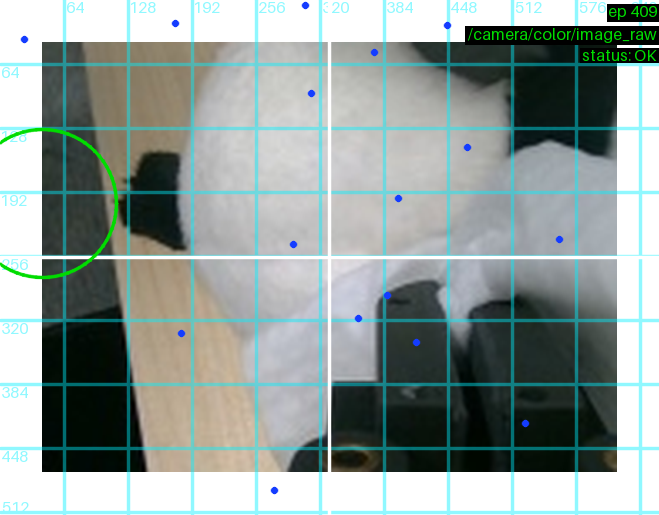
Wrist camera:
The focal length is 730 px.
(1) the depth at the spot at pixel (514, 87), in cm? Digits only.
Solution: 12.9
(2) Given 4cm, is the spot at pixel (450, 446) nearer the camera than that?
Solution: No.
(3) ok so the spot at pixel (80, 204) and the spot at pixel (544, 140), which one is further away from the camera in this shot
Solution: spot at pixel (80, 204)
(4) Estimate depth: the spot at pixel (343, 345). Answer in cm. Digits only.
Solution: 10.3
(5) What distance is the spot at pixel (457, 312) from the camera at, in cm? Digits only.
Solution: 9.9
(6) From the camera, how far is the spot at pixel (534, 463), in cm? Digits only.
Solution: 7.1
